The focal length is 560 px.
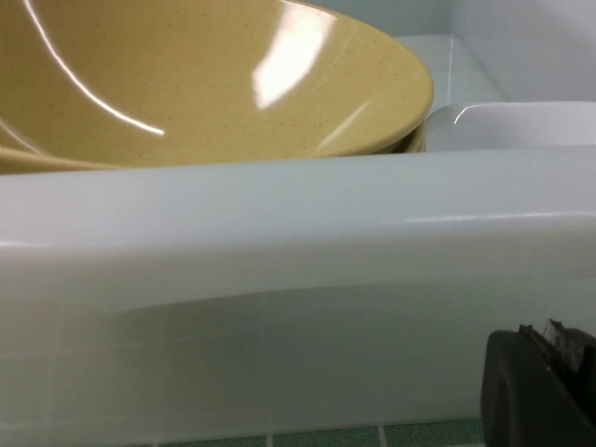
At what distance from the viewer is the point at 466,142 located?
0.808ft

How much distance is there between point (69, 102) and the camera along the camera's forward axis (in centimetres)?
28.9

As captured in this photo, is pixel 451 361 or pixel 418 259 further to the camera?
pixel 451 361

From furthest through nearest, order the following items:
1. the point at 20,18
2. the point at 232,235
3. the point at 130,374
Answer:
the point at 20,18 → the point at 130,374 → the point at 232,235

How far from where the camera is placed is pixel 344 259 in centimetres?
12.3

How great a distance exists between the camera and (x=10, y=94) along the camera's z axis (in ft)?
0.867

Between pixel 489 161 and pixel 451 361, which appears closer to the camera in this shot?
pixel 489 161

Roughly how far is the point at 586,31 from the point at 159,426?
0.331 m

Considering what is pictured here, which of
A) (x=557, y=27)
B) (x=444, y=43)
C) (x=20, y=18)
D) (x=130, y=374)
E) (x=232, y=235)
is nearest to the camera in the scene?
(x=232, y=235)

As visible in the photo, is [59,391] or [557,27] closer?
[59,391]

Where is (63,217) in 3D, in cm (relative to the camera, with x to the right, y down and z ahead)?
(-4.8, -0.1, 11.9)

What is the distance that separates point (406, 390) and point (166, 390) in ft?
0.265

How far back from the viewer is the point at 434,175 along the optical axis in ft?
0.425

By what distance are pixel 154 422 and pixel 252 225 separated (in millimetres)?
113

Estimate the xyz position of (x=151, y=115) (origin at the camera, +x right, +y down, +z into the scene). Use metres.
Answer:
(-0.080, -0.059, 0.312)

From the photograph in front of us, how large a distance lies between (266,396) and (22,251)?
10.0cm

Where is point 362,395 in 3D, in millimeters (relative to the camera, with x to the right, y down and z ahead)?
(22, 60, 193)

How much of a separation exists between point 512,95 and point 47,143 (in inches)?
14.03

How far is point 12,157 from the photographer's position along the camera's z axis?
15.2 centimetres

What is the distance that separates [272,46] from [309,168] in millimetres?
198

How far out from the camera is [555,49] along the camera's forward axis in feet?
1.257

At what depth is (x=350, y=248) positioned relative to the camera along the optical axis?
12.1cm

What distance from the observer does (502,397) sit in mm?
100
